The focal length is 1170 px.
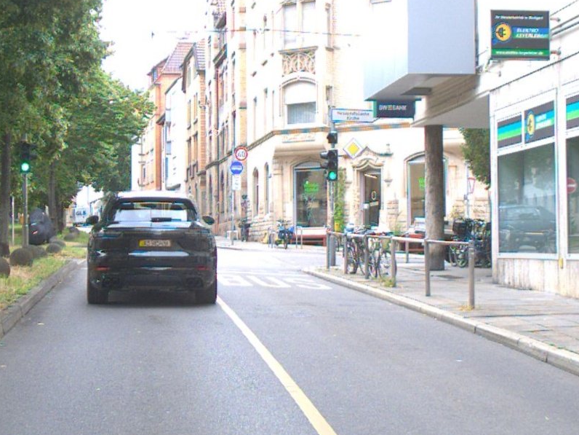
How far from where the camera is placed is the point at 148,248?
54.6 ft

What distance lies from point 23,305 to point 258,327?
3429mm

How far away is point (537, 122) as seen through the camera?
2044 cm

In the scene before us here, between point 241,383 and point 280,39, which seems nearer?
point 241,383

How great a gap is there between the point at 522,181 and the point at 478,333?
27.0ft

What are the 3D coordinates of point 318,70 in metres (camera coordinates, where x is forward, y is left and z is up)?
(52.12, -1.24, 6.21)

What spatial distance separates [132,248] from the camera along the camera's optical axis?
1656 cm

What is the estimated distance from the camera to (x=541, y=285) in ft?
66.4

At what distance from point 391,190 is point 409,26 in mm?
27936

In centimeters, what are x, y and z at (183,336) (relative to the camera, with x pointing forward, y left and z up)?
(1321, 119, -128)

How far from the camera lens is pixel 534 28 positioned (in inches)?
753

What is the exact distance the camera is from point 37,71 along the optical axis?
73.3 feet

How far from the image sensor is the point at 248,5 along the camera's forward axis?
204 feet

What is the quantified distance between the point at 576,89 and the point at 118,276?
7.64 metres

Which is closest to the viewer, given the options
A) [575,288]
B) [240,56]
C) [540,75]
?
[575,288]

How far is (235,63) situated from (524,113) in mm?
48885

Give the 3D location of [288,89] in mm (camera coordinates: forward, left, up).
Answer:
(53185, 78, 5493)

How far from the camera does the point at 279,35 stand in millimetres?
53216

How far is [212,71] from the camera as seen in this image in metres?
78.0

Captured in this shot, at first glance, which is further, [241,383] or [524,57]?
[524,57]

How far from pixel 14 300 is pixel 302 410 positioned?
8022 millimetres

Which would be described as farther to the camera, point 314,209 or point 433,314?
point 314,209

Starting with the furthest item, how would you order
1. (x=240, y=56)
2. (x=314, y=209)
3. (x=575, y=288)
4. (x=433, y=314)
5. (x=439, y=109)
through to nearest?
1. (x=240, y=56)
2. (x=314, y=209)
3. (x=439, y=109)
4. (x=575, y=288)
5. (x=433, y=314)
